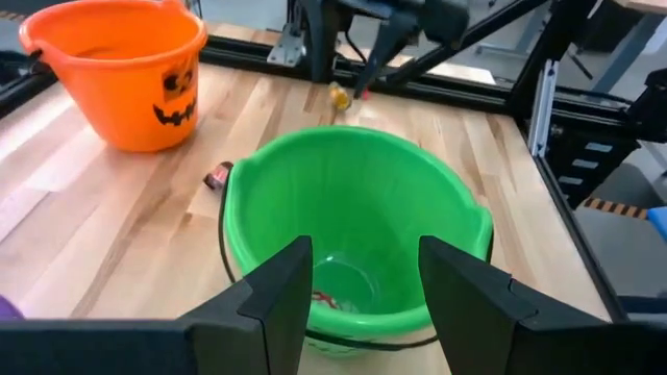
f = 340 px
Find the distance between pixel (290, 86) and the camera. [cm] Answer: 56.2cm
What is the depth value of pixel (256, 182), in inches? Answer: 9.3in
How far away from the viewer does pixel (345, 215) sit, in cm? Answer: 32.0cm
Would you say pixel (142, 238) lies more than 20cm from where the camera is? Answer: yes
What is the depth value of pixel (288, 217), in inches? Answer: 11.5in
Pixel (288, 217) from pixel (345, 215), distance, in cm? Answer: 5.8cm
